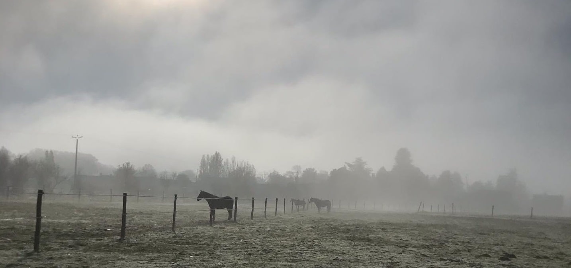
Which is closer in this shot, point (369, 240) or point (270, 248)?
point (270, 248)

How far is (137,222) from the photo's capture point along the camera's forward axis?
1719 cm

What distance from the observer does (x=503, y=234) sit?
63.2ft

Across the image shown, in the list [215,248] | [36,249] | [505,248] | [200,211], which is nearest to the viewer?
[36,249]

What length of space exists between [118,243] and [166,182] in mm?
63629

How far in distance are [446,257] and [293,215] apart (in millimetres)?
18255

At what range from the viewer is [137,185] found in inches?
2339

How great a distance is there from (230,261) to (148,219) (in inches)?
460

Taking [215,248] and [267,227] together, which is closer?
[215,248]

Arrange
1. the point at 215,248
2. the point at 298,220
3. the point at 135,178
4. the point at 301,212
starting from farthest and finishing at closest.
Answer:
the point at 135,178
the point at 301,212
the point at 298,220
the point at 215,248

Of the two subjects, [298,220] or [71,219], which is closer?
[71,219]

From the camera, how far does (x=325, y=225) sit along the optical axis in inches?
778

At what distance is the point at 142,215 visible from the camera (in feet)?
70.5

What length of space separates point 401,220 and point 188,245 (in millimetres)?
20383

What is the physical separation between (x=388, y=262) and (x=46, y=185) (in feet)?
185

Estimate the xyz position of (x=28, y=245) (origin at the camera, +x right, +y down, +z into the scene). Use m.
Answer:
(-6.96, 3.03, 9.95)

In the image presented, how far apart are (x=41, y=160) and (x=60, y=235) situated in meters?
55.6

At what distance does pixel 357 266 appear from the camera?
9180mm

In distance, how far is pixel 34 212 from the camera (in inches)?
771

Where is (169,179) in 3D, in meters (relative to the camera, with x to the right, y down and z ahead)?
(-24.44, 9.56, 77.31)

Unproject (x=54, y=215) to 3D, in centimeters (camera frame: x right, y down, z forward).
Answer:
(-1170, 414, 1861)

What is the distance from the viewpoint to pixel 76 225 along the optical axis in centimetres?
1488

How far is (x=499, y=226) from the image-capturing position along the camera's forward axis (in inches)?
971
